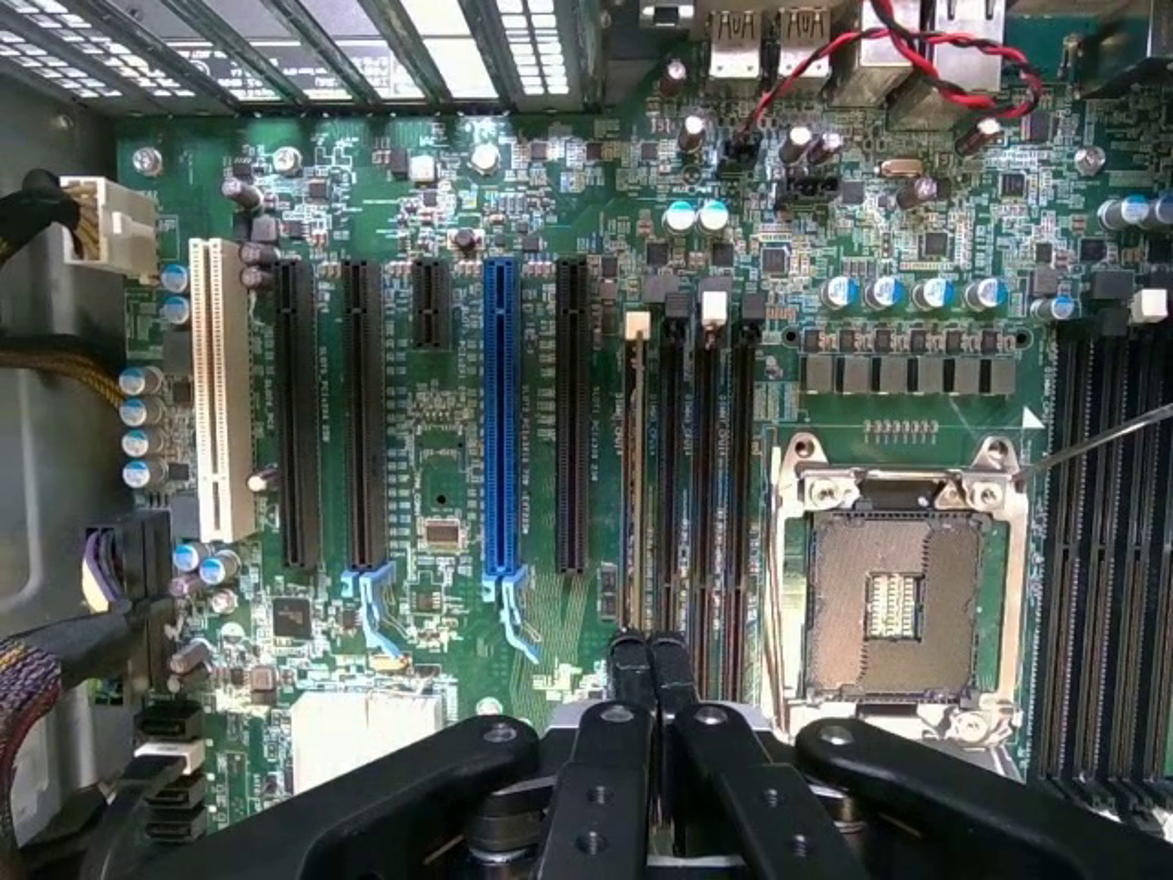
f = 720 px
Does the empty processor socket seen at (x=897, y=596) measure less than 10 cm in width?
yes

I need the empty processor socket seen at (x=897, y=596) at the ram seen at (x=638, y=479). Do I move it left or right in the picture?
left

